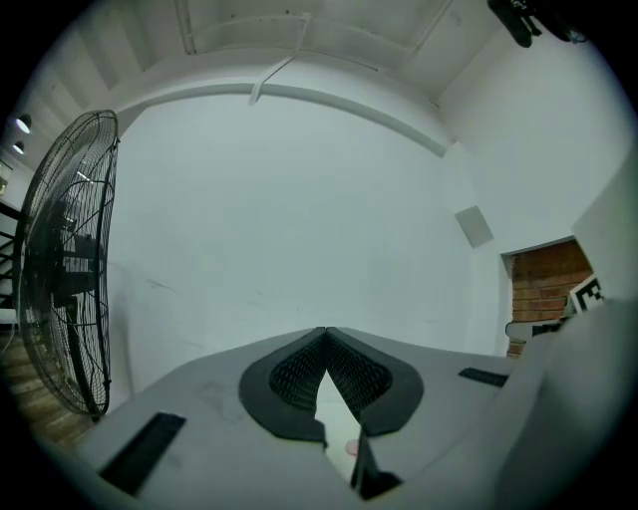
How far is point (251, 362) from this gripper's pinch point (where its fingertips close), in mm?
66

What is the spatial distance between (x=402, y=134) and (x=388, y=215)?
64.6 centimetres

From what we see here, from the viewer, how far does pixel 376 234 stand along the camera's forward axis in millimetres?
521

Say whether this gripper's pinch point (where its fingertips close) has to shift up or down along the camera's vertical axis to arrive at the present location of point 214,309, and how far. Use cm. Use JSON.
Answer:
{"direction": "down", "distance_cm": 10.1}

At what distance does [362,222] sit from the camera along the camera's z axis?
518mm

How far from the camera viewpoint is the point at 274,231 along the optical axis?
1.472 feet

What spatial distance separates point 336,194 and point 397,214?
10.30 inches

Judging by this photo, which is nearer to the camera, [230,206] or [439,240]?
[230,206]

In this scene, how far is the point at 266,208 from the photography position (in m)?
0.46

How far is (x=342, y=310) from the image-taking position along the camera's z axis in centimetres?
44.6

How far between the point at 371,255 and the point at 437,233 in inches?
15.48

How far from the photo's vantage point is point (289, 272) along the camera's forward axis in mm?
435

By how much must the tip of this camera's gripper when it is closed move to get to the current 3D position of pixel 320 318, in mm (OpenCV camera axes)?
(-12, 132, 318)

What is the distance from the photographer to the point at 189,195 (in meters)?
0.41

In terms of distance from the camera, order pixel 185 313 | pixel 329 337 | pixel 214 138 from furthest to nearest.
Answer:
pixel 214 138, pixel 185 313, pixel 329 337

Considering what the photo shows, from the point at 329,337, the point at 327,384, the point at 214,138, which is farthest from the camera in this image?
the point at 214,138

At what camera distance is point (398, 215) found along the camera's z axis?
561mm

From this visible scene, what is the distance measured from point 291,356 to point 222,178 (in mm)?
600

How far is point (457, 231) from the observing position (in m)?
0.64

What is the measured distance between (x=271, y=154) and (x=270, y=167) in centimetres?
6.8

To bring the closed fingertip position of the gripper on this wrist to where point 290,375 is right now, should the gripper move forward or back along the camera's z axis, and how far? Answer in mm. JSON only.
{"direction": "back", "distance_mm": 46}

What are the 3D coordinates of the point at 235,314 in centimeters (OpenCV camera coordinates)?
(-24.5, 16.7, 38.0)

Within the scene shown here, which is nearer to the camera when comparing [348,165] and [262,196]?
[262,196]

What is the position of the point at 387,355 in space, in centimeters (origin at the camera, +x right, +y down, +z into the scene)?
(3.2, 4.8, 6.2)

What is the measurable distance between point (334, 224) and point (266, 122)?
58.4cm

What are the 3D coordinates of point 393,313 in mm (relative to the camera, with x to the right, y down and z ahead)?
(250, 200, 479)

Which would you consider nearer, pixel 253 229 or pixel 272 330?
pixel 272 330
